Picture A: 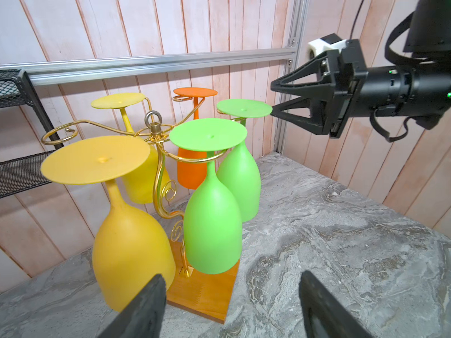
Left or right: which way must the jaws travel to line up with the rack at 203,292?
left

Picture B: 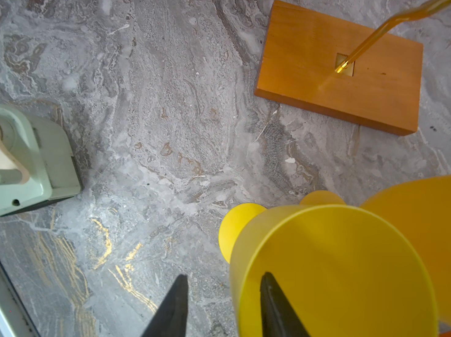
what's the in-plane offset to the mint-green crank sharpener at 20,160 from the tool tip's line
17.0 centimeters left and 1.8 centimeters up

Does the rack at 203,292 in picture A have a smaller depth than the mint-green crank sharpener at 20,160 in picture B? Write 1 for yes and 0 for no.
0

